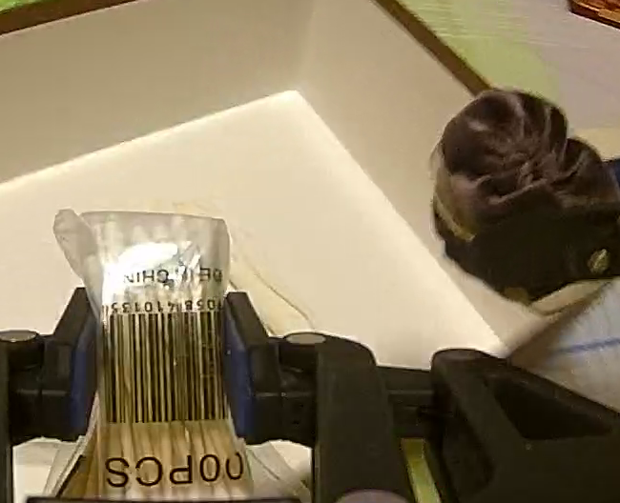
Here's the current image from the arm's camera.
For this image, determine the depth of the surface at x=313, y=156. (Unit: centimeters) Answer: 45 cm
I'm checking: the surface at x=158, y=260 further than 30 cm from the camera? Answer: no
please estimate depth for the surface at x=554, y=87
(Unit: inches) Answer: 21 in
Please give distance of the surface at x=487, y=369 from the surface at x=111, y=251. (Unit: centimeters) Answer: 8 cm
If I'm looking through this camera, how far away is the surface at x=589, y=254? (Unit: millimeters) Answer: 171 mm
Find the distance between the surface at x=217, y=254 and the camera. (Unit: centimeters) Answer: 15 cm
